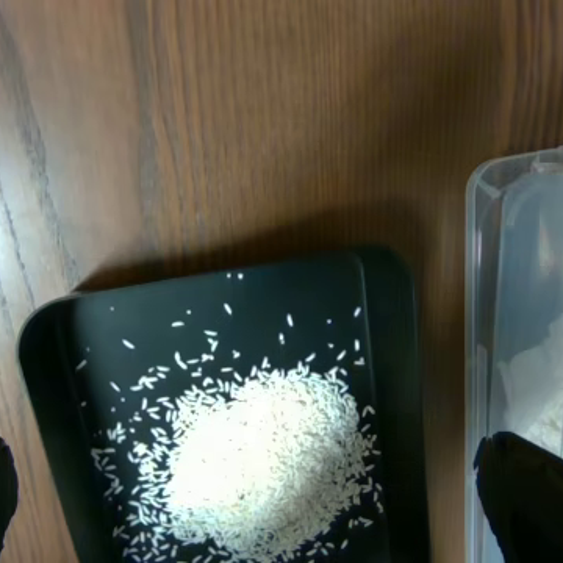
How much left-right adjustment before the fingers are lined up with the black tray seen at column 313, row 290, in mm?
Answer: right: 39 millimeters
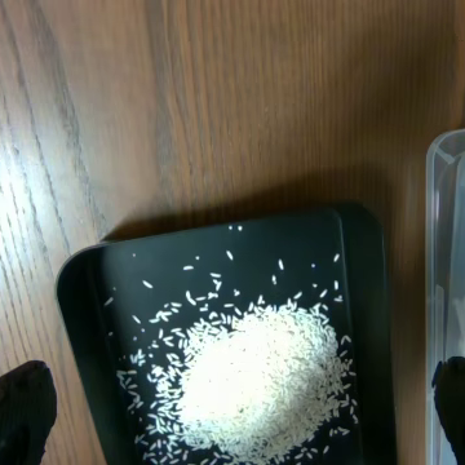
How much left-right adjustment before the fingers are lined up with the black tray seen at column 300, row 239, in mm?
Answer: right: 39 millimeters
